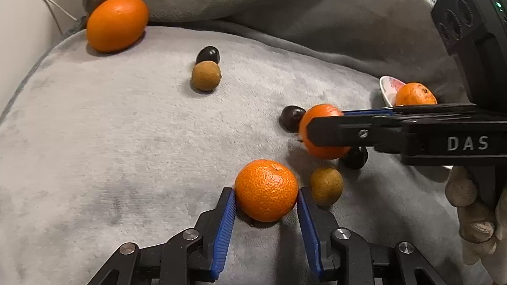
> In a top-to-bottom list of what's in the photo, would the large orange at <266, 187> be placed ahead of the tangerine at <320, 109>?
no
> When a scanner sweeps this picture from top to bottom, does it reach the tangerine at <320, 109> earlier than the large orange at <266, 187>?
yes
